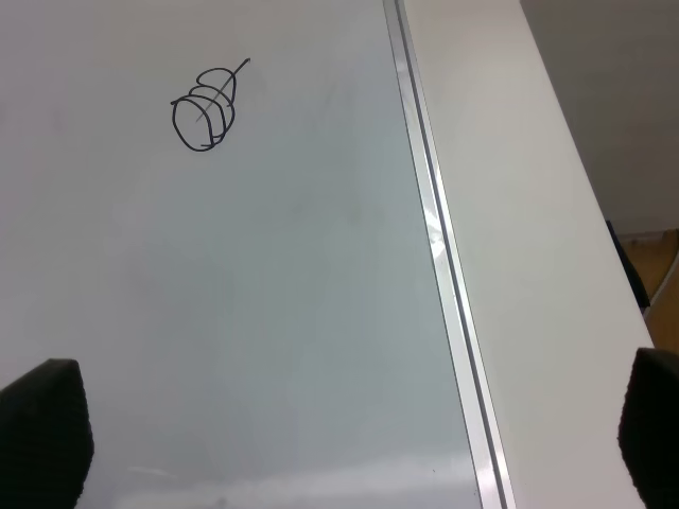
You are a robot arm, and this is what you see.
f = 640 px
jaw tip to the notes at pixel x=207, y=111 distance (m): 0.394
